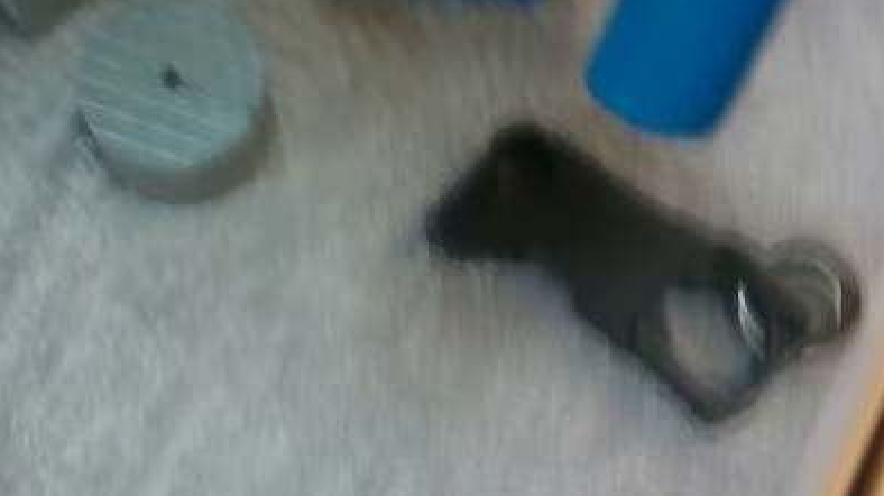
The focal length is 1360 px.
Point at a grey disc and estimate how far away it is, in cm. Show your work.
Position in the image: (173, 97)
Edge pixels: (79, 111), (266, 86)
Span in pixels = √((266 - 79)² + (111 - 86)²) = 189 px
Actual span ≈ 4.8 cm
Distance = focal length · actual span / span in pixels = 1360 · 4.8 / 189 = 34.5 cm
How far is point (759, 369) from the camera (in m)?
0.337
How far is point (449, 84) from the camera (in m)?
0.373
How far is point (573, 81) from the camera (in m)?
0.371
